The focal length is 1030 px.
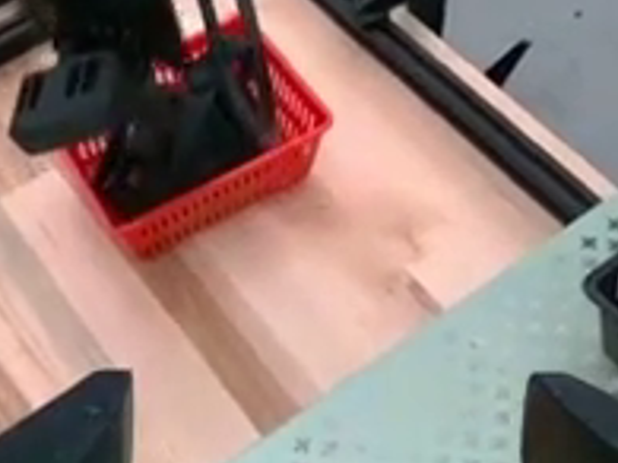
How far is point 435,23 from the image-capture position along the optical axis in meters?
0.754

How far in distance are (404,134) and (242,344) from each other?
0.603ft

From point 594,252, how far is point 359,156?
0.235 meters

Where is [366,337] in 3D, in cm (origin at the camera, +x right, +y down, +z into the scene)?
(3.2, 6.2, 60.5)

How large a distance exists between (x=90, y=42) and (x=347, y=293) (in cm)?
22.6

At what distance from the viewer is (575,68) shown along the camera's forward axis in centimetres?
187.6

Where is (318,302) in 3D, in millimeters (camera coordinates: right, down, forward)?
(4, 43, 619)

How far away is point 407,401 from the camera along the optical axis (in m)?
0.434

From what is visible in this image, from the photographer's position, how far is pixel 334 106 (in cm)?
70.4

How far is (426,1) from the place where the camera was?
73.7 cm

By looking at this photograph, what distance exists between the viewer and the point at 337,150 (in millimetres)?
682

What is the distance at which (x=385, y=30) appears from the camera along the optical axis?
28.48 inches

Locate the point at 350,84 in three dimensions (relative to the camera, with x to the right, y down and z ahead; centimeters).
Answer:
(2.7, -10.1, 71.3)

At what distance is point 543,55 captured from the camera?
1.893 meters

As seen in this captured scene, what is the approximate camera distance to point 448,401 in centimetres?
43.4
